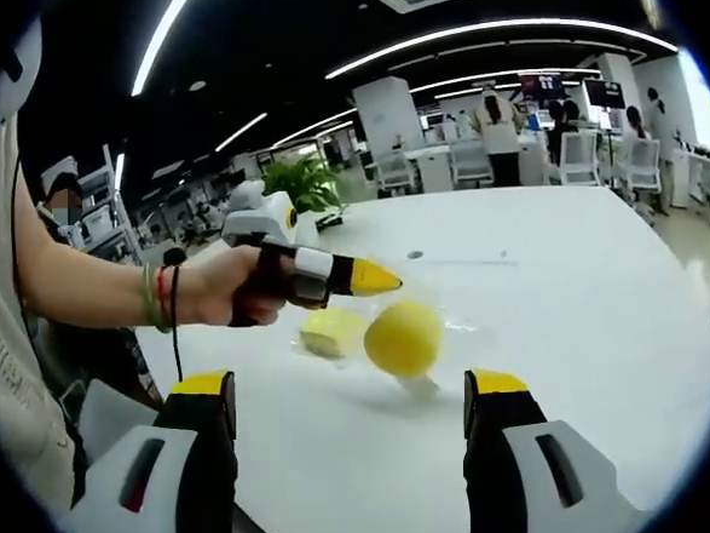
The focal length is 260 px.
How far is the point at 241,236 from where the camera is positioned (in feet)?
0.778

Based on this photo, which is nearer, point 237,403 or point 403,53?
point 237,403

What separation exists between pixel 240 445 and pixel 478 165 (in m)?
3.265

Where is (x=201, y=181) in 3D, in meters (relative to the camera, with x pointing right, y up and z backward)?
(-3.474, 1.930, -4.812)

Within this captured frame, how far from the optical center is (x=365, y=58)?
123.87 inches

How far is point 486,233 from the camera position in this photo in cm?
59.7

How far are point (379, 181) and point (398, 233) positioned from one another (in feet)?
10.021

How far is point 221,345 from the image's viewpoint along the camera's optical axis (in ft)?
1.620

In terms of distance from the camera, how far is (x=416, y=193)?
3220 millimetres

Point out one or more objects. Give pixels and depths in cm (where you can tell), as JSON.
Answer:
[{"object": "white table", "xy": [589, 279]}, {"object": "rounder block", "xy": [404, 337], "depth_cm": 23.0}, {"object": "squarish block", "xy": [332, 332], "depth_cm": 38.1}]

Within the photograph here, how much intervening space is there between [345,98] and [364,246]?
547.2 cm

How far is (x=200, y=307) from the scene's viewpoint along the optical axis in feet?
0.678

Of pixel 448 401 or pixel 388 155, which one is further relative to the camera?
pixel 388 155

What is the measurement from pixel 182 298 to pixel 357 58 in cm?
452.5

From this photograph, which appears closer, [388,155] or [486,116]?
[486,116]

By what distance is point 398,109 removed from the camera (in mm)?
4801

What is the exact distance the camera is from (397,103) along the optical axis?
4752 millimetres

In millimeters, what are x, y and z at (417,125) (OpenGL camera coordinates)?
(1394, 3075, -4871)
